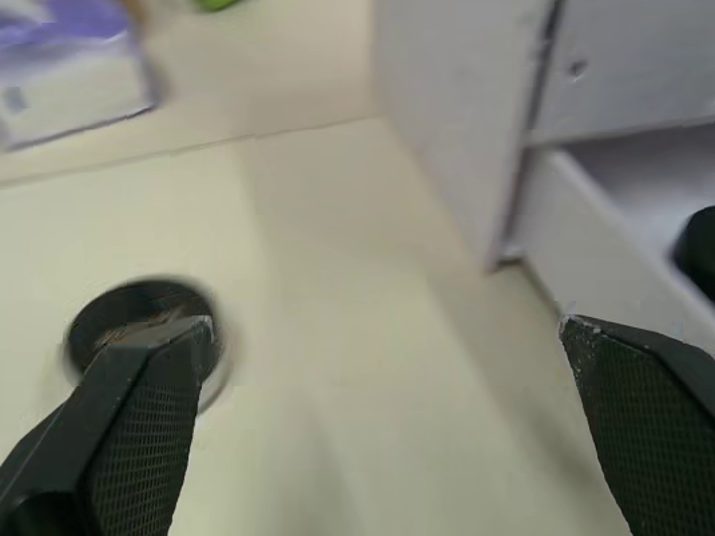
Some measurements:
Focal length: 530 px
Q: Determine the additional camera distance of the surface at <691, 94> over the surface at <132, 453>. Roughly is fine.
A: About 119 mm.
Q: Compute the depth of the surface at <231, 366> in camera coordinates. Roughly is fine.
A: That's 205 mm.
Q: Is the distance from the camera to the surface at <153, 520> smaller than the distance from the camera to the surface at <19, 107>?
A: Yes
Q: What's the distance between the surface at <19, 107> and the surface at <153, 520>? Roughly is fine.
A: About 330 mm.
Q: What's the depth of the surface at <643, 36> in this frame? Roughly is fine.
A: The surface at <643, 36> sits about 165 mm away.
